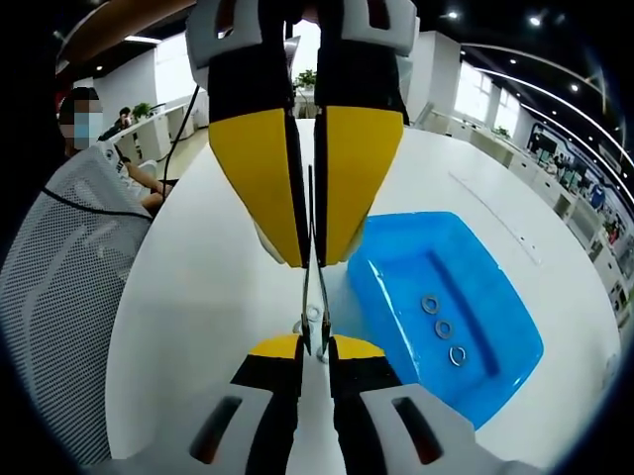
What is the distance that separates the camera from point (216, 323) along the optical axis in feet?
0.47

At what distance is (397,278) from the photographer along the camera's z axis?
182 mm

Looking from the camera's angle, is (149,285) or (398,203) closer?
(149,285)

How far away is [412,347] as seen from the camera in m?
0.13

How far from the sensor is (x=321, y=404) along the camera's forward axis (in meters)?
0.11

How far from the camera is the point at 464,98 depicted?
287.2 cm

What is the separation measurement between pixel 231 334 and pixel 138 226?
0.686 ft

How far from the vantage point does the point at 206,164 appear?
36.0 cm

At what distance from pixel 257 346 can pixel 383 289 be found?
7.6 centimetres

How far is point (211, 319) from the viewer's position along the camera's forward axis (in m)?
0.14

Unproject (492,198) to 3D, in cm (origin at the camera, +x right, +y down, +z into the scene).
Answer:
(39.0, -9.7, 34.2)

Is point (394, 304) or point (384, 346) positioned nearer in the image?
point (384, 346)

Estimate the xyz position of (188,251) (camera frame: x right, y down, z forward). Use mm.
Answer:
(-139, 11, 194)

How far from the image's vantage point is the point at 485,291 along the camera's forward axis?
137 millimetres

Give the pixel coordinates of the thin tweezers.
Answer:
(305, 305)

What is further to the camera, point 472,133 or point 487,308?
point 472,133

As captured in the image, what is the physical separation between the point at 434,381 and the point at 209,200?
328 mm

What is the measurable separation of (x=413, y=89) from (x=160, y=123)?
4.55m
